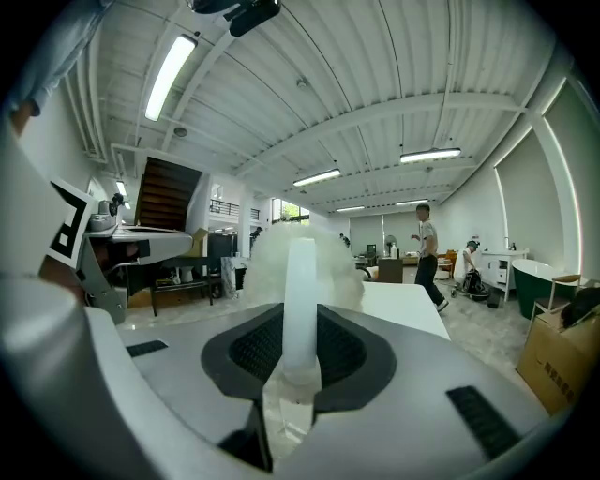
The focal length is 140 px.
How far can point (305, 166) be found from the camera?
320.9 centimetres

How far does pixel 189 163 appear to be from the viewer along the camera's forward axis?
2.258m

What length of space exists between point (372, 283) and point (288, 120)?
8.576ft

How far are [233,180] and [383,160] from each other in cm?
357.4

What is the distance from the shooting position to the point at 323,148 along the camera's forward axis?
2.533 metres

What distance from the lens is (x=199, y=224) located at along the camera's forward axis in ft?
9.701

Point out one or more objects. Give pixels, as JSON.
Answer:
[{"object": "handle", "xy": [301, 291]}]

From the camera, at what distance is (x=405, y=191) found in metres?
4.265

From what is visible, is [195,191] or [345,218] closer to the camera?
[195,191]

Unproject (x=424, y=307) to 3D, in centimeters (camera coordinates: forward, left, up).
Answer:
(77.9, -89.6, -52.2)

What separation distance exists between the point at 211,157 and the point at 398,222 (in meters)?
6.774

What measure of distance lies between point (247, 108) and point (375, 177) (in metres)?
3.146

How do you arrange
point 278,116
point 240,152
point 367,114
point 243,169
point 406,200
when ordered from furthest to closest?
point 406,200 > point 243,169 > point 240,152 > point 278,116 > point 367,114

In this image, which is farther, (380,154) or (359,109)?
(380,154)

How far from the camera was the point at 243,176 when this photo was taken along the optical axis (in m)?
3.314

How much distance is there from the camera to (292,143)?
2.182 metres

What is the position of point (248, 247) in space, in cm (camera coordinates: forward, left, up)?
(337.0, 129.3, -28.1)

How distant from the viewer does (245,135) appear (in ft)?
6.866
